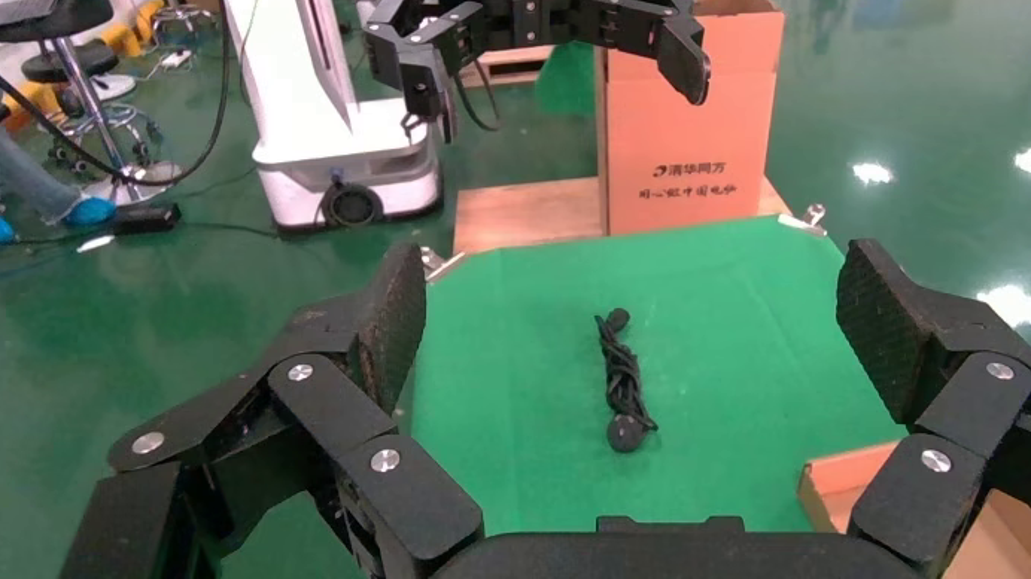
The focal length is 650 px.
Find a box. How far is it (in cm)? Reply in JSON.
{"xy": [680, 148], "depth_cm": 158.8}
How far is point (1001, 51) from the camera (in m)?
2.987
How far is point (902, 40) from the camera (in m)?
3.130
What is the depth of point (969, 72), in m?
2.817
